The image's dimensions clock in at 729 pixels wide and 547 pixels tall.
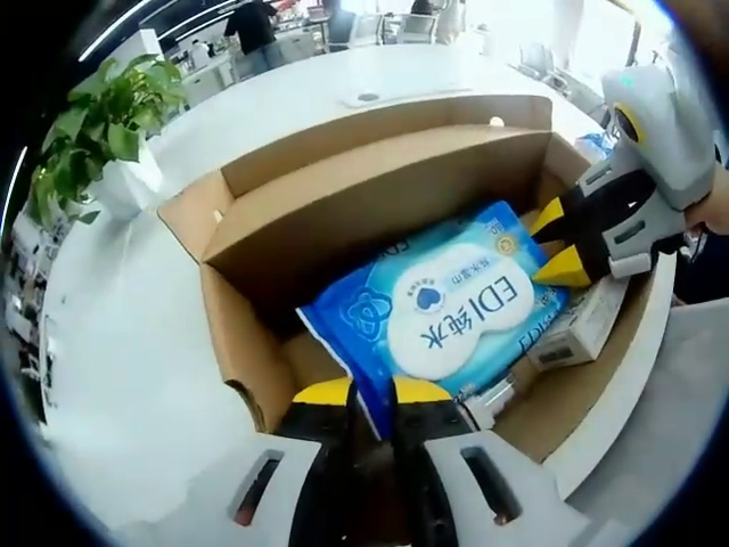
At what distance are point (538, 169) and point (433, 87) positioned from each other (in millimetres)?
342

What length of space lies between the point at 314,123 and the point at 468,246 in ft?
0.998

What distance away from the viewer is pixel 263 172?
21.7cm

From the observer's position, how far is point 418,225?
0.166 meters

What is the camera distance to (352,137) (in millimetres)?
237

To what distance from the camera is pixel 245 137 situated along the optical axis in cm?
32.2

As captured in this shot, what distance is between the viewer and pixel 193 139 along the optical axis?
1.208 feet

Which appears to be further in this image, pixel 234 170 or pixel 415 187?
pixel 234 170

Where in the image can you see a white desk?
[137,331]

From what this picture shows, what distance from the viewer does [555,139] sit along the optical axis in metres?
0.149

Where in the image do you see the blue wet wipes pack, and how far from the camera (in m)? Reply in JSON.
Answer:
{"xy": [447, 301], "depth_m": 0.144}

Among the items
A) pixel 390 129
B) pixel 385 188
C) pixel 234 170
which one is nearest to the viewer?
pixel 385 188

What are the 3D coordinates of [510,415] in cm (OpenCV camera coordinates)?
(8.6, 9.0, 11.2)

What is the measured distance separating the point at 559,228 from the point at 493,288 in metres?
0.077

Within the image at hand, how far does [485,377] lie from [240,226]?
0.166 meters

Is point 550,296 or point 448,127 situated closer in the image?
point 550,296

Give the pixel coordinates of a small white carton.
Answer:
(581,325)

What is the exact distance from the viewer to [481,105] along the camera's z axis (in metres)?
0.215

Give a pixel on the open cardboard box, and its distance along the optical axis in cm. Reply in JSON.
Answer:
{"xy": [376, 188], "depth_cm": 12.4}

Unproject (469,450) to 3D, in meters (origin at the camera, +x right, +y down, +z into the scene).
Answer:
(0.028, 0.051, 0.050)

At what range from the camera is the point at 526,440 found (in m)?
0.075
